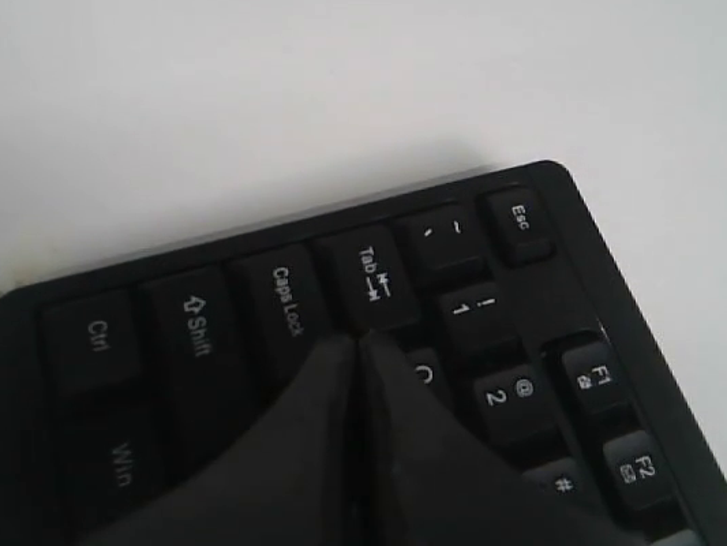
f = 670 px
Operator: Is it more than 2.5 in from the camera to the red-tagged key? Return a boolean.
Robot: I can't find the red-tagged key in this picture.
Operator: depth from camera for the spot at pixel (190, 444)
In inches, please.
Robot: Estimated at 5.0 in.
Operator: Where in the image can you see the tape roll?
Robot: I can't see the tape roll here.
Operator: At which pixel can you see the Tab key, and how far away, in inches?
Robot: (371, 275), 5.7 in
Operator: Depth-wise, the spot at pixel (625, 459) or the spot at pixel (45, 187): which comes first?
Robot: Pretty sure it's the spot at pixel (625, 459).
